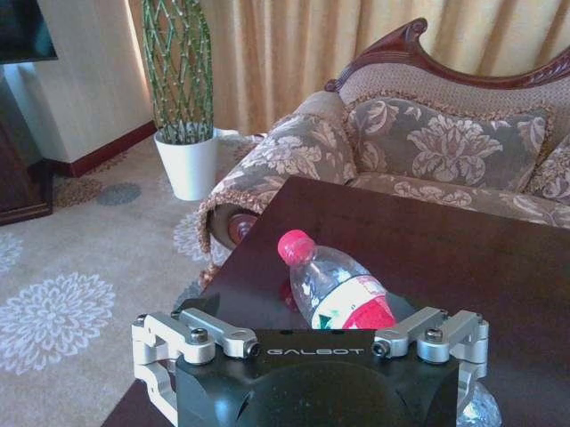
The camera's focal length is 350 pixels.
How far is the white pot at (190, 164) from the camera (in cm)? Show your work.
True span ~ 26.4 cm
Endpoints: (164, 166), (216, 164)
Apparent span = sqrt((216 - 164)**2 + (166 - 164)**2) = 52 px
Distance from the camera = focal length * true span / apparent span = 350 * 26.4 / 52 = 177.7 cm
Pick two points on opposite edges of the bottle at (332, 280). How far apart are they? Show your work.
True span ~ 6.3 cm
Endpoints: (293, 294), (366, 269)
Apparent span = sqrt((366 - 293)**2 + (294 - 269)**2) = 77 px
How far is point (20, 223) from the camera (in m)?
1.72
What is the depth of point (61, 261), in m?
1.50
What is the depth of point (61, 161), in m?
2.06
